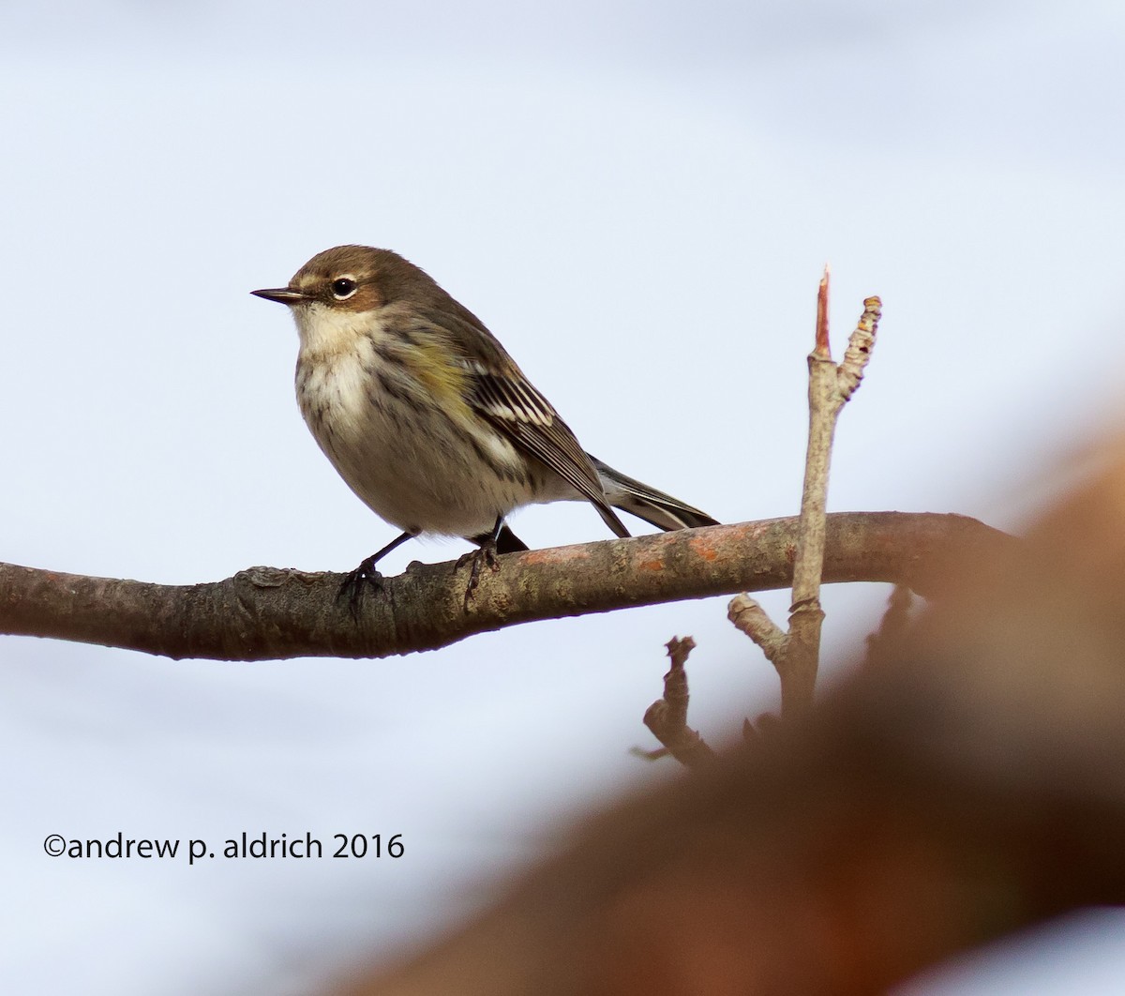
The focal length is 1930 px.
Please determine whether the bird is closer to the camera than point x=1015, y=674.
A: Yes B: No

B

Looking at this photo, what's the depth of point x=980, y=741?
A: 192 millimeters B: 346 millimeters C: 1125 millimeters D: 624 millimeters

A

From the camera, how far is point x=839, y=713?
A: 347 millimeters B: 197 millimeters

B

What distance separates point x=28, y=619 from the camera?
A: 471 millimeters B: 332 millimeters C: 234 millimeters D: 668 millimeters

B

